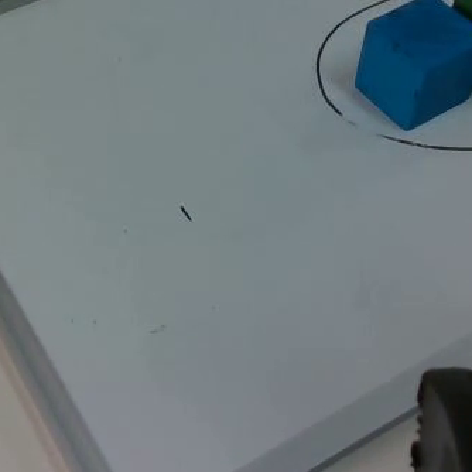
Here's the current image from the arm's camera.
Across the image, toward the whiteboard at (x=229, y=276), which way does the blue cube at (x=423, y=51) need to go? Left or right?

Left

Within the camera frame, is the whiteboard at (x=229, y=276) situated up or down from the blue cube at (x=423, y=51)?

Down

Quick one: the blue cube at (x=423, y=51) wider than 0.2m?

No

